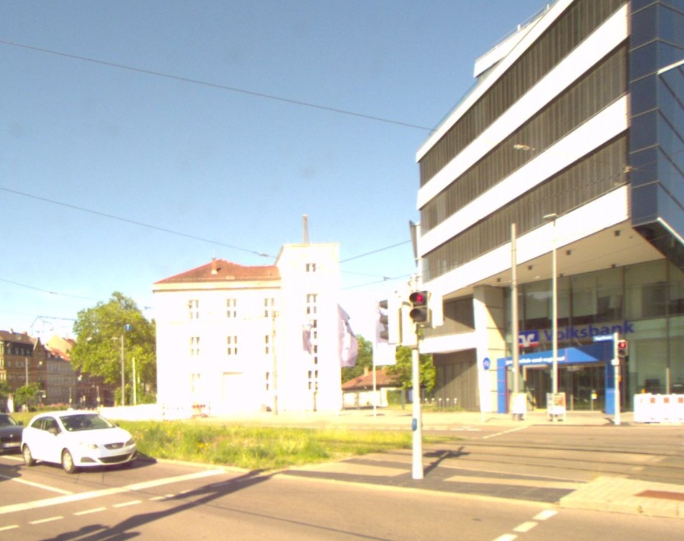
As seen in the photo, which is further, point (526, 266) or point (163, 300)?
point (163, 300)

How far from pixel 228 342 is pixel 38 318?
25.2 meters

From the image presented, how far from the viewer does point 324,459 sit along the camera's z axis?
12685mm

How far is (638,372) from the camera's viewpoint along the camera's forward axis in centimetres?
3734

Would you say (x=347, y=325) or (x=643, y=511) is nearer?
(x=643, y=511)

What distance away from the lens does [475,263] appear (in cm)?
3945

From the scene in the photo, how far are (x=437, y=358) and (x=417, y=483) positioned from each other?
132 ft

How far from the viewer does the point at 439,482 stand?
10.1 metres

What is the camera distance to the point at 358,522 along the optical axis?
22.8ft

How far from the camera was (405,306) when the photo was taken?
34.7 feet

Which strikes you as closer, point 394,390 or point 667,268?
point 667,268

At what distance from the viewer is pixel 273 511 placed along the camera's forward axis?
301 inches

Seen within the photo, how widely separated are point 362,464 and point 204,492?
432 cm

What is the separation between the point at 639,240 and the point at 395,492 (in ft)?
85.5

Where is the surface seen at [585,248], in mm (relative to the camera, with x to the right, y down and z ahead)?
(11362, -619, 32323)

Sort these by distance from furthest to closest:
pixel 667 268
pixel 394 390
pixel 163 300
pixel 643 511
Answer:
1. pixel 394 390
2. pixel 163 300
3. pixel 667 268
4. pixel 643 511

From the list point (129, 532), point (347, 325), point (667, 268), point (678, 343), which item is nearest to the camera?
point (129, 532)

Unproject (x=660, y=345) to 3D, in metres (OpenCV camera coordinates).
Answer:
(18.56, 5.00, 39.47)

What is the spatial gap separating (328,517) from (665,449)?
12.4m

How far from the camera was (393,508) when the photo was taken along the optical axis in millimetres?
7832

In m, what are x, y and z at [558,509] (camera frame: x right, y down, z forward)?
(2.81, 3.15, 7.77)

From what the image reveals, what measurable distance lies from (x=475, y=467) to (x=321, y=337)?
136 ft

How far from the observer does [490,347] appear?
1540 inches
